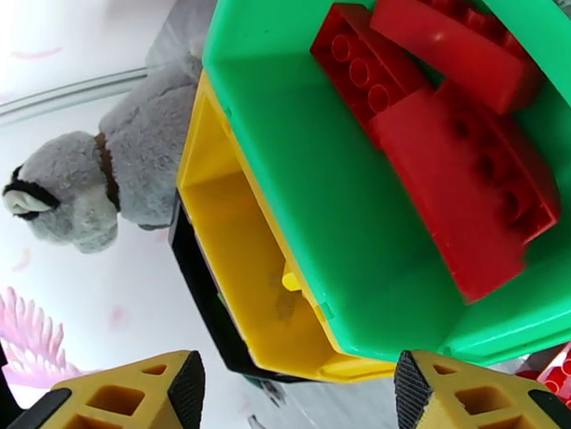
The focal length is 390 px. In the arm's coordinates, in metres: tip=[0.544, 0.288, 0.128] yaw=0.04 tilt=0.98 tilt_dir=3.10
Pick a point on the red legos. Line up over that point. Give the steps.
Red legos: at (463, 170)
Where the gripper would land: (455, 279)
Gap right in the picture ≈ -0.010 m (as if seen from straight overhead; perspective puts the point's pixel right of the landing spot)
Gap up in the picture ≈ 0.034 m
Picture right, in the arm's axes = (cos(yaw), sin(yaw)) = (cos(0.04), sin(0.04)) = (0.999, 0.040)
Picture up, in the arm's axes = (-sin(yaw), cos(yaw)) = (-0.040, 0.999)
Move = gap right × picture right + gap up × picture up = -0.010 × (0.999, 0.040) + 0.034 × (-0.040, 0.999) = (-0.011, 0.034) m
New position = tip + move = (0.544, 0.288) + (-0.011, 0.034) = (0.533, 0.322) m
Distance to move = √((-0.011)² + 0.034²) = 0.036 m
Lined up before moving (within 0.02 m)? 0.036 ≥ 0.02, so no
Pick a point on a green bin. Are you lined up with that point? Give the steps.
Green bin: at (305, 170)
Where the gripper would land: (455, 279)
Gap right in the picture ≈ -0.066 m
Gap up in the picture ≈ 0.021 m
Picture right, in the arm's axes = (cos(yaw), sin(yaw)) = (cos(0.04), sin(0.04)) = (0.999, 0.040)
Picture up, in the arm's axes = (-sin(yaw), cos(yaw)) = (-0.040, 0.999)
Move = gap right × picture right + gap up × picture up = -0.066 × (0.999, 0.040) + 0.021 × (-0.040, 0.999) = (-0.067, 0.018) m
New position = tip + move = (0.544, 0.288) + (-0.067, 0.018) = (0.477, 0.306) m
Distance to move = √((-0.067)² + 0.018²) = 0.069 m
Lined up (within 0.02 m)? 0.069 ≥ 0.02, so no
